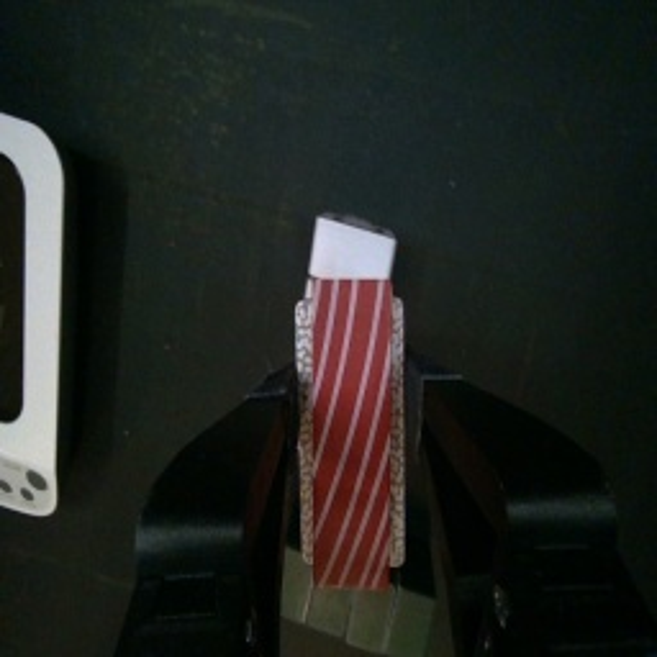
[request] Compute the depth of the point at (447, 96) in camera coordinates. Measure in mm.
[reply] I'd estimate 199 millimeters.
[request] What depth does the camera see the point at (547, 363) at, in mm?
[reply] 216 millimeters from the camera.
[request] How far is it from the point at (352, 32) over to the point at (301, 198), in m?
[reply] Straight line: 0.066 meters.
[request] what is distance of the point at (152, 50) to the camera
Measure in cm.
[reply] Estimated at 21.1 centimeters.
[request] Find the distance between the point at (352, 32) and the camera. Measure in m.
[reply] Estimated at 0.199 meters.
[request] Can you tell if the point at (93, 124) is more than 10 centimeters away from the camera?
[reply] yes
